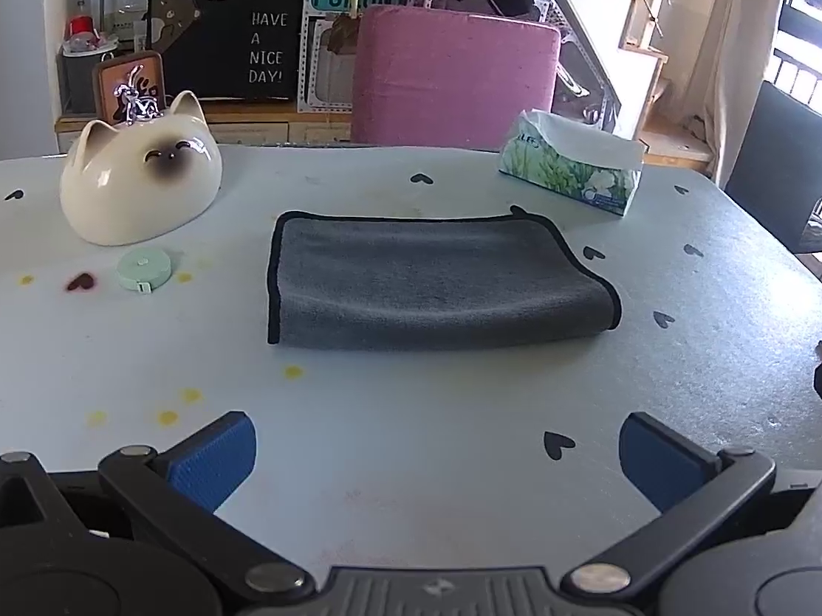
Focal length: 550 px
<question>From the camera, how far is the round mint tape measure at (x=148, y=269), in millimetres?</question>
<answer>~435 millimetres.</answer>
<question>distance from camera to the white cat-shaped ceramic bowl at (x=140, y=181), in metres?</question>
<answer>~0.448 metres.</answer>
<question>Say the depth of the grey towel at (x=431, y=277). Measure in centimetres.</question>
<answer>~49.5 centimetres.</answer>
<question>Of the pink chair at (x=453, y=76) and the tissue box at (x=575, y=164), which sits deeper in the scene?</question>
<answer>The pink chair.</answer>
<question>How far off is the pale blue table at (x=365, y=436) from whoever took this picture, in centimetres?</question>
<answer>~35.9 centimetres.</answer>
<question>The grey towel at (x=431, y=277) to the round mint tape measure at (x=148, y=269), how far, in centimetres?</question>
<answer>~25.5 centimetres.</answer>
